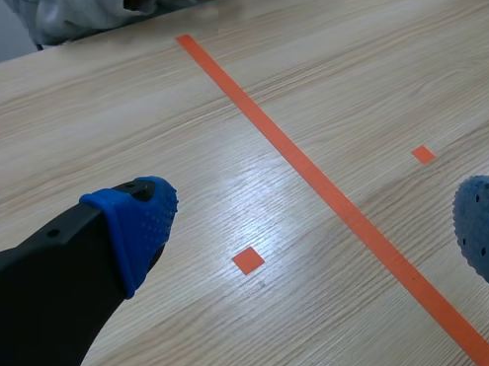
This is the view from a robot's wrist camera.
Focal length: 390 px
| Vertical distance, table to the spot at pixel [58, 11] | 3.5 cm. |
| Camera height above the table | 30.5 cm. |
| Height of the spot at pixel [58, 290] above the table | 23.1 cm. |
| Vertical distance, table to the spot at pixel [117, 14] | 3.1 cm. |
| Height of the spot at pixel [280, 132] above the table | 0.0 cm. |
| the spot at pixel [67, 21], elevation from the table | 2.2 cm. |
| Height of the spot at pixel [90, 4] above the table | 4.4 cm. |
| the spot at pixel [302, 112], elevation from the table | 0.0 cm. |
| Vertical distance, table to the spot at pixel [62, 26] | 1.7 cm. |
